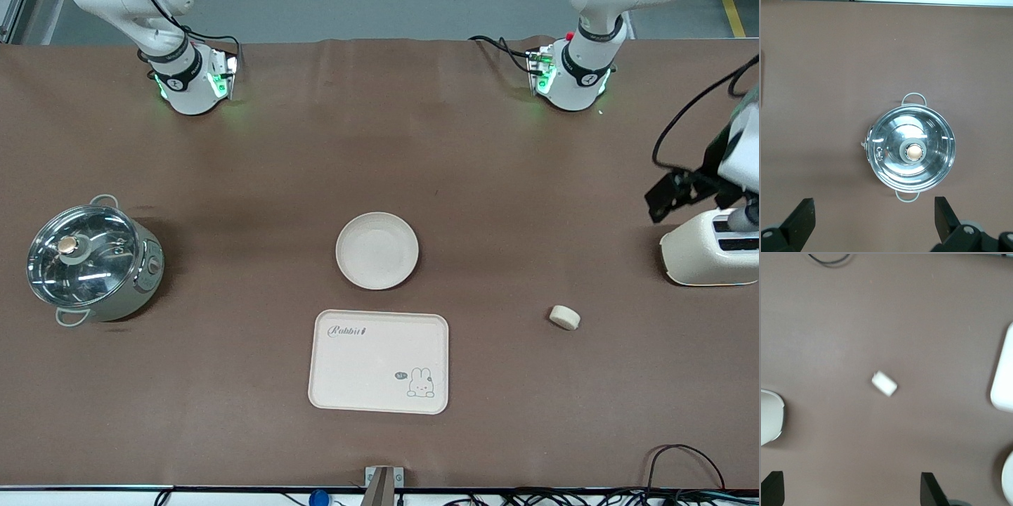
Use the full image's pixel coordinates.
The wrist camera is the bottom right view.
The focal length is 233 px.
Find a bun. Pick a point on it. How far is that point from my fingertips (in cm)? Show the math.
Where the fingertips would meet: pixel (852, 486), depth ≈ 16.4 cm
Bun: pixel (884, 383), depth ≈ 58.4 cm
Forward = object depth − fingertip depth = 58.4 − 16.4 = 42.0 cm
Right of the fingertips ≈ 5.6 cm
Down from the fingertips ≈ -10.0 cm
Distance = √(forward² + right² + down²) = √(42.0² + 5.6² + (-10.0)²) = 43.5 cm
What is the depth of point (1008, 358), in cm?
57.9
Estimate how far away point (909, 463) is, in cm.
63.1
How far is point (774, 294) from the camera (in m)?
0.617
